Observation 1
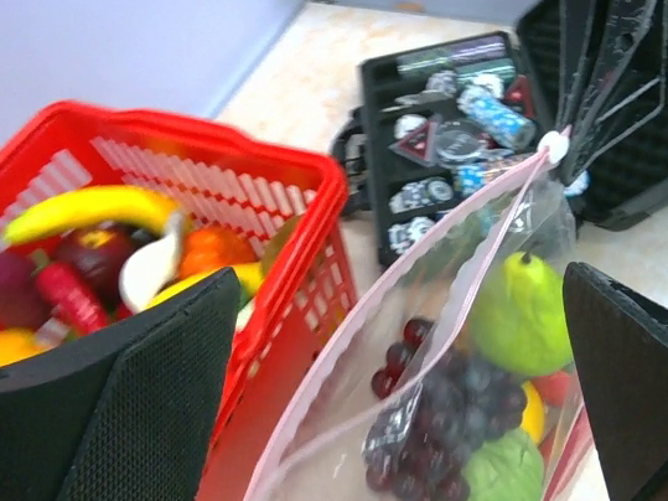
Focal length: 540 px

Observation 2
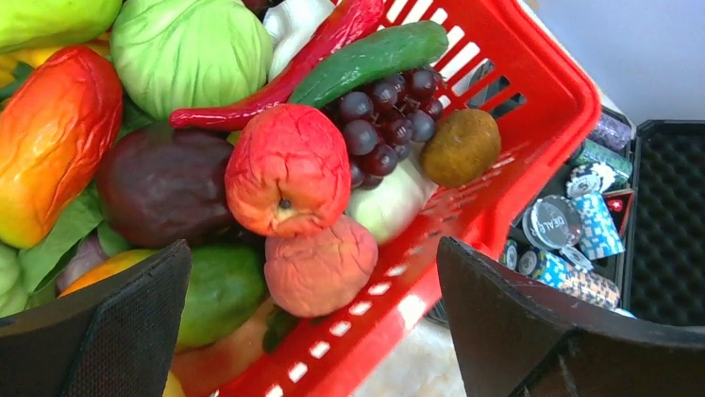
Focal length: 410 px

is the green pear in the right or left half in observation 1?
right
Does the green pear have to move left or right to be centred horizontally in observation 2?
right
